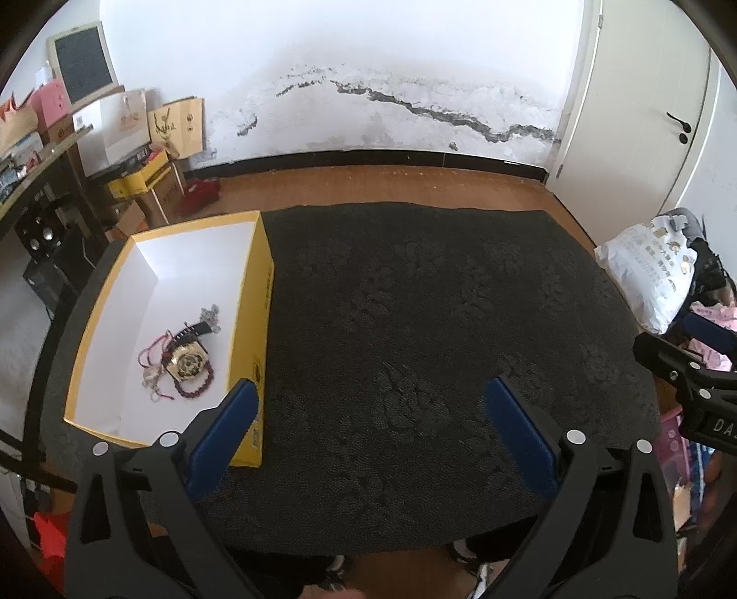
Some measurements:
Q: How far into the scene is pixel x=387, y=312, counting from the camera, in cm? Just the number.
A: 39.0
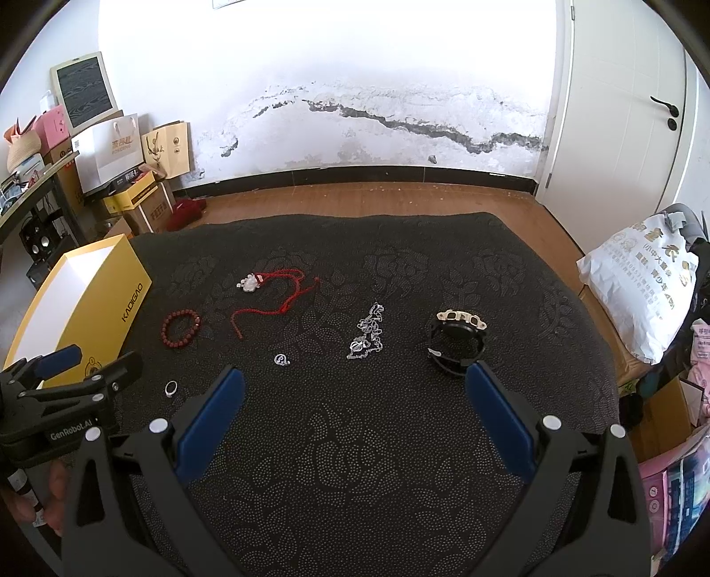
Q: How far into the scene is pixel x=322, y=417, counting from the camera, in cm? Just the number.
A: 23.9
